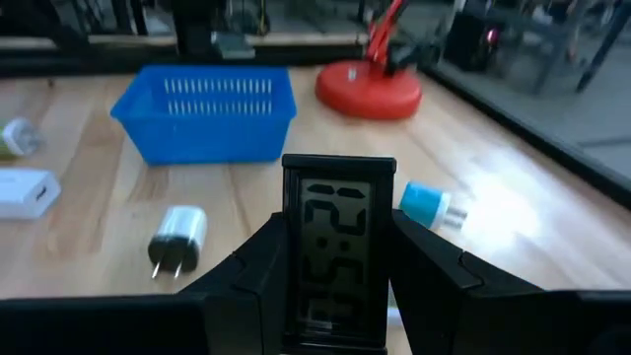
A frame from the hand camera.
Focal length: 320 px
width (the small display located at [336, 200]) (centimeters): 2
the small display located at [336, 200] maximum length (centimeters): 5
